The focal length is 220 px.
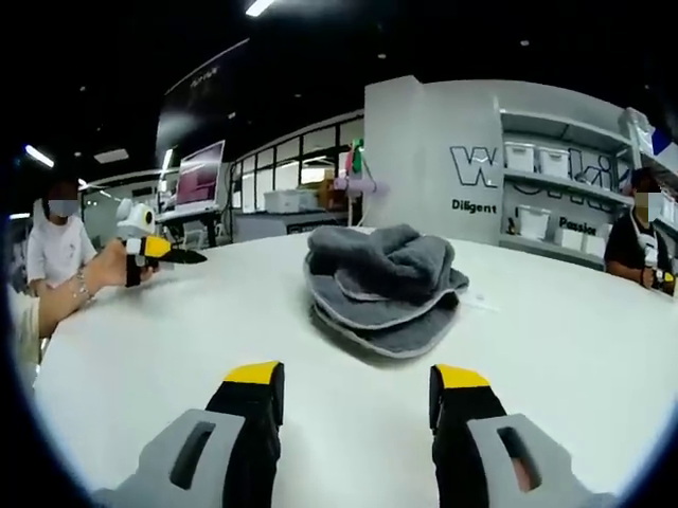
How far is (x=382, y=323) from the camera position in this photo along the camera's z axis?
206 mm

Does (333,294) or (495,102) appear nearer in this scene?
(333,294)

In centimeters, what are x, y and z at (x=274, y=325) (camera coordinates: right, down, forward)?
(-8.4, 6.6, 22.9)

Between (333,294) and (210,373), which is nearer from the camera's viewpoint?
(210,373)

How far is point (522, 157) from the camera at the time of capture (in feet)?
4.14

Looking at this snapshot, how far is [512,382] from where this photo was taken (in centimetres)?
13.2

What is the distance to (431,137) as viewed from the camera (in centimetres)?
221.2

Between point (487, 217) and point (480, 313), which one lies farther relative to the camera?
point (487, 217)

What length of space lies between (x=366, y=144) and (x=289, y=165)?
2721 millimetres

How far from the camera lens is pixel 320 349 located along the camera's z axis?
0.19 metres

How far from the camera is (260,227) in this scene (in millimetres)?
2448

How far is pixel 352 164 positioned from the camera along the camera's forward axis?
7.670 ft

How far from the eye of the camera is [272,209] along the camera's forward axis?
2387mm

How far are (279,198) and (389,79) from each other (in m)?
2.15

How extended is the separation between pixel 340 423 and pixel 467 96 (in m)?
3.00

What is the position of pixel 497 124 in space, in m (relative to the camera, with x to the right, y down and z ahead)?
(1.209, -1.173, 1.294)

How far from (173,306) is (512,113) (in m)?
2.28
